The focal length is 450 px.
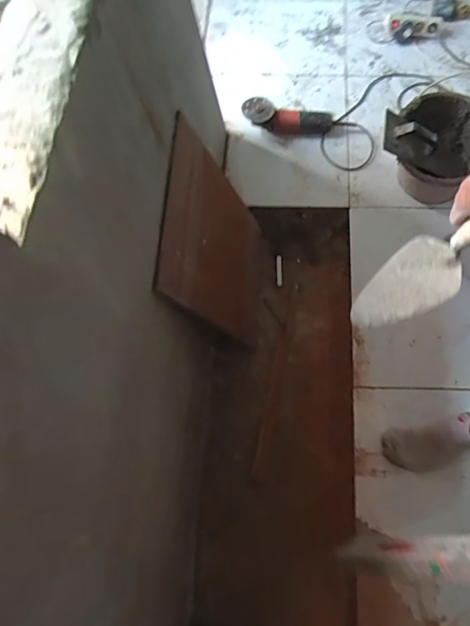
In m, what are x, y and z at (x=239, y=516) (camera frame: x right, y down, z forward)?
(0.026, 0.439, 1.095)

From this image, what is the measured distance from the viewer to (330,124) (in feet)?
4.288

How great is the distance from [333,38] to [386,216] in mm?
750

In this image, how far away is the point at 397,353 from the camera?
1107mm

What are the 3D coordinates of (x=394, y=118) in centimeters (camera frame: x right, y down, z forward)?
(40.0, -48.8, 102.8)

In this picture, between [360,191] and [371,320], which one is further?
[360,191]

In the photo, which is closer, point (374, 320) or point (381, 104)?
point (374, 320)

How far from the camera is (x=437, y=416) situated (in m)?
1.046

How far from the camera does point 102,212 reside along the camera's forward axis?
60.1cm

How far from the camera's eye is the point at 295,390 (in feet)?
3.841

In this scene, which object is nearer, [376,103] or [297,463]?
[297,463]

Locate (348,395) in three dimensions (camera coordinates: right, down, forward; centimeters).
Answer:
(29.1, 19.8, 113.6)

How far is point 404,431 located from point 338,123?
2.970 ft

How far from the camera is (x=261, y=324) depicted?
1205mm

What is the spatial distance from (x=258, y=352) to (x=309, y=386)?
0.512ft

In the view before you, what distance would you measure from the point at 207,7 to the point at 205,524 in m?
1.687

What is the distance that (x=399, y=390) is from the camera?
1083 millimetres

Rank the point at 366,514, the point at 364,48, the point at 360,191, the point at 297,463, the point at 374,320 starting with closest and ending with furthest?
the point at 374,320 < the point at 366,514 < the point at 297,463 < the point at 360,191 < the point at 364,48

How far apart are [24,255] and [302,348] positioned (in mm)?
847

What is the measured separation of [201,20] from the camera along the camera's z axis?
1609 mm

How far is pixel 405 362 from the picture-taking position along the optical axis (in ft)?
3.612

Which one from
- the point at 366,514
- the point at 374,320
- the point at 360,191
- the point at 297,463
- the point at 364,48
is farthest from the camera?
the point at 364,48

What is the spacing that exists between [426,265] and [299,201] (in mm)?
720
